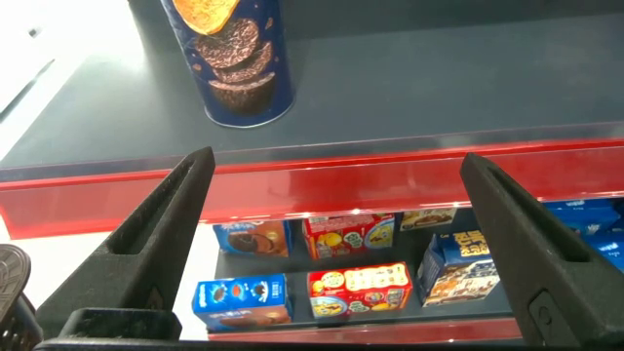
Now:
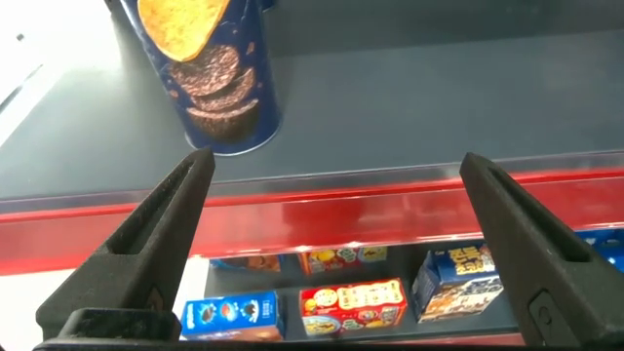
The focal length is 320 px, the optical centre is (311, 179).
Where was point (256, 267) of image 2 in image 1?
[265, 252]
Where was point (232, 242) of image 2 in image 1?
[248, 207]
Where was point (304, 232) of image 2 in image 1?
[311, 198]
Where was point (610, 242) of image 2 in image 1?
[614, 230]
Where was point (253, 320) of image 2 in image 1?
[263, 300]
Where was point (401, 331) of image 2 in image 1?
[406, 314]
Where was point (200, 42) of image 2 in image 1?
[224, 16]
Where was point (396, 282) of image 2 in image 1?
[401, 265]
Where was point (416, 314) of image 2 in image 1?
[421, 298]
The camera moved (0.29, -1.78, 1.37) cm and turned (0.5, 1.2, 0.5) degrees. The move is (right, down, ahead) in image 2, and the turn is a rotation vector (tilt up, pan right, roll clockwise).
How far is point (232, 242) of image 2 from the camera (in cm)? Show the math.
In image 1: (248, 207)
Lens distortion: small
Without the rotation = (248, 207) rotated by (-0.5, -1.2, -0.5) degrees = (241, 211)
Shift in y = 211 - 242 = -31 px
Pixels from centre = 211 - 179 = 32 px
Depth = (focal length · move down - pixels from centre · move ahead) / shift = (320 · (-1.78) - 32 · 1.37) / (-31) = (-569.6 - 43.84) / (-31) = -613.44 / (-31) = 19.8 cm
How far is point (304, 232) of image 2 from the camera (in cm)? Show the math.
In image 1: (311, 198)
Lens distortion: small
Without the rotation = (311, 198) rotated by (-0.5, -1.2, -0.5) degrees = (304, 201)
Shift in y = 201 - 232 = -31 px
Pixels from centre = 201 - 179 = 22 px
Depth = (focal length · move down - pixels from centre · move ahead) / shift = (320 · (-1.78) - 22 · 1.37) / (-31) = (-569.6 - 30.14) / (-31) = -599.74 / (-31) = 19.3 cm
